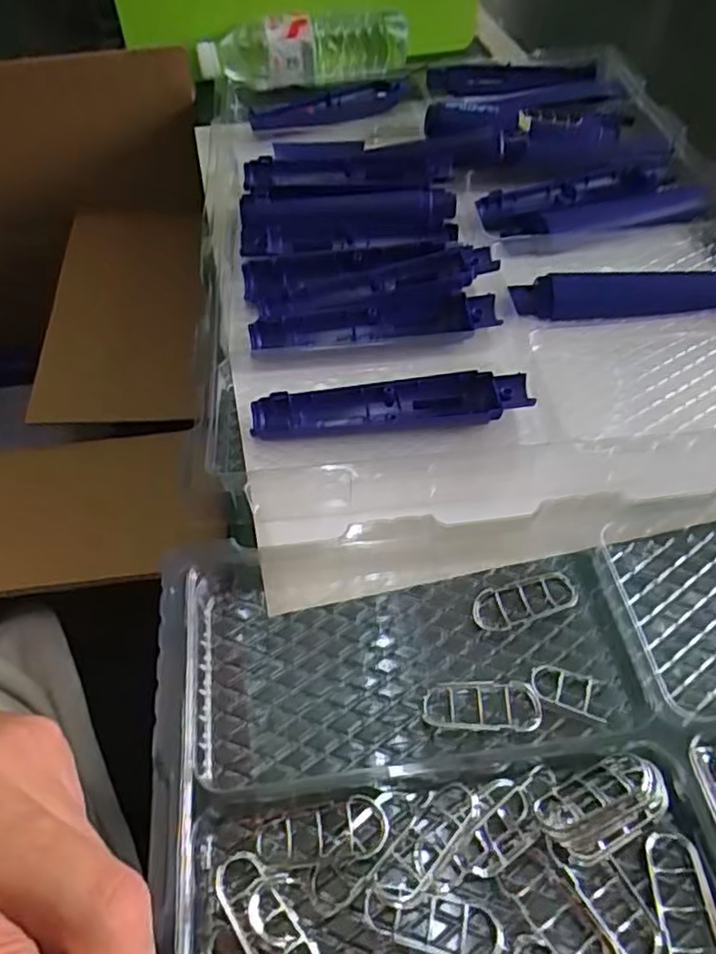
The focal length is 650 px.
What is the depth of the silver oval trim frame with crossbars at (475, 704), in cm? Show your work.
Edge pixels: (422, 705), (542, 708)
Physical size ≈ 5.4 cm
Apparent size = sqrt((542 - 422)^2 + (708 - 705)^2) = 120 px
Depth = focal length * physical size / apparent size = 650 * 5.4 / 120 = 29.3 cm
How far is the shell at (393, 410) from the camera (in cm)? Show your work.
Edge pixels: (251, 423), (526, 393)
Physical size ≈ 16.9 cm
Apparent size = sqrt((526 - 251)^2 + (423 - 393)^2) = 277 px
Depth = focal length * physical size / apparent size = 650 * 16.9 / 277 = 39.7 cm
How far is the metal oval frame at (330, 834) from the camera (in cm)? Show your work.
Edge pixels: (257, 856), (389, 819)
Physical size ≈ 5.4 cm
Apparent size = sqrt((389 - 257)^2 + (856 - 819)^2) = 137 px
Depth = focal length * physical size / apparent size = 650 * 5.4 / 137 = 25.6 cm
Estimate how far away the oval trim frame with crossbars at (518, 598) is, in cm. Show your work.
Edge pixels: (471, 617), (575, 590)
Physical size ≈ 5.3 cm
Apparent size = sqrt((575 - 471)^2 + (617 - 590)^2) = 107 px
Depth = focal length * physical size / apparent size = 650 * 5.3 / 107 = 32.2 cm
